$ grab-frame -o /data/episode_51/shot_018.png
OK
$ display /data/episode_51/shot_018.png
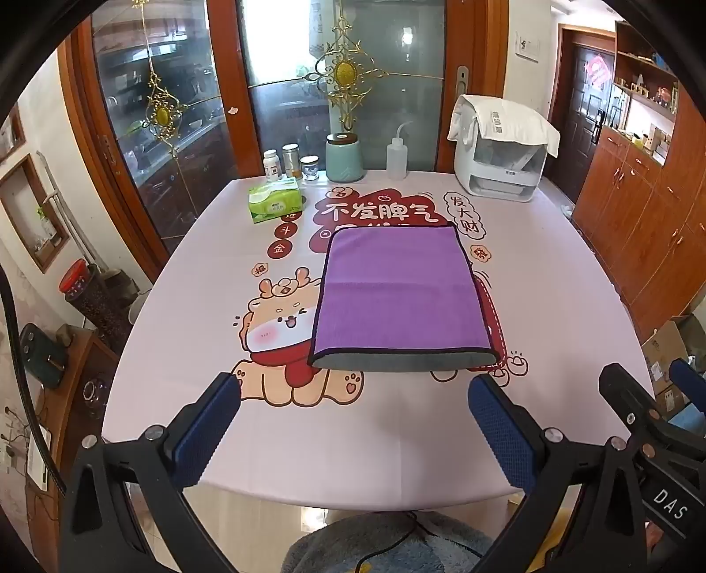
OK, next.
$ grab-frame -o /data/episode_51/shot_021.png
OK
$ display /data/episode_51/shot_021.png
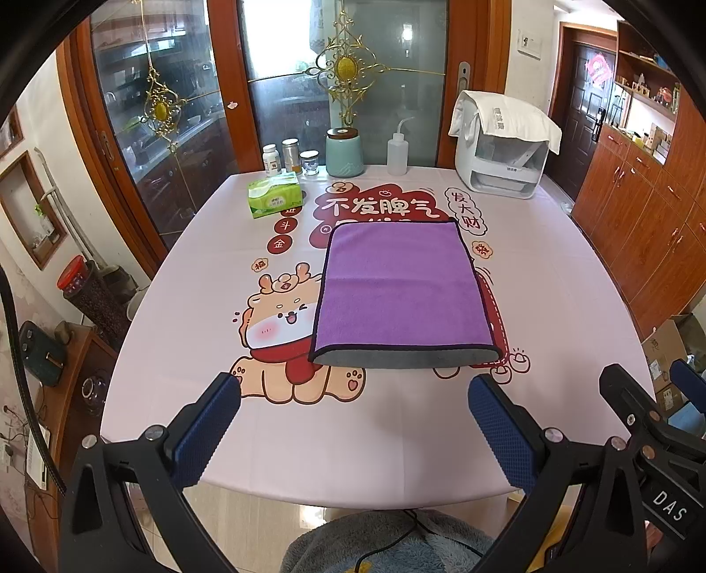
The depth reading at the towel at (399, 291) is 463 mm.
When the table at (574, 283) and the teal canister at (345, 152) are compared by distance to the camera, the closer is the table.
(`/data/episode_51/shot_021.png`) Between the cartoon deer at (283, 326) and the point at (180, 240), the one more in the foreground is the cartoon deer at (283, 326).
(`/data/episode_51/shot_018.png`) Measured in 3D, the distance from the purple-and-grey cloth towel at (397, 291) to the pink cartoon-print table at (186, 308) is 415 mm.
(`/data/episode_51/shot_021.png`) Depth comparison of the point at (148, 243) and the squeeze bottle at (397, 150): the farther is the point at (148, 243).
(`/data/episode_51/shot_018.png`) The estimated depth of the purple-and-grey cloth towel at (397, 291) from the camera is 474 mm.
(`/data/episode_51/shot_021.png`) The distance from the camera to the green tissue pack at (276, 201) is 612 mm.
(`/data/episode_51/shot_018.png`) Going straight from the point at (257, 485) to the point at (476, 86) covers 1052 mm.
